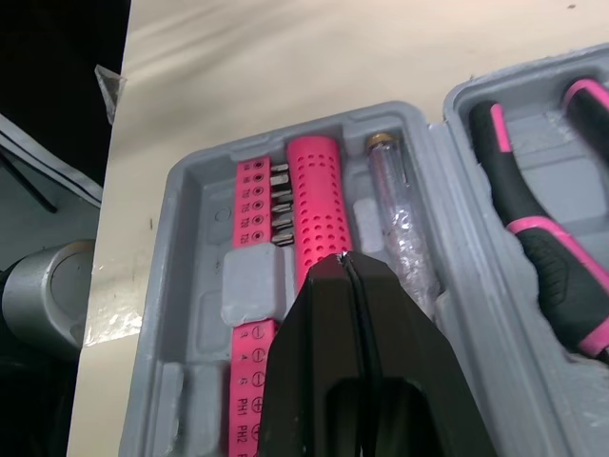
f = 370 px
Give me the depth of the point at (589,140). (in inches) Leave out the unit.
5.5

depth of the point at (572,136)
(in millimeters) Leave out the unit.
145

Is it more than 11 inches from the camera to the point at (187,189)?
Nope

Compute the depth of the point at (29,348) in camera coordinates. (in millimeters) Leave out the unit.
266

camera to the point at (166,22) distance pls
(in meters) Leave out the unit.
0.313

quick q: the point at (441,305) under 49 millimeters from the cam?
Nope

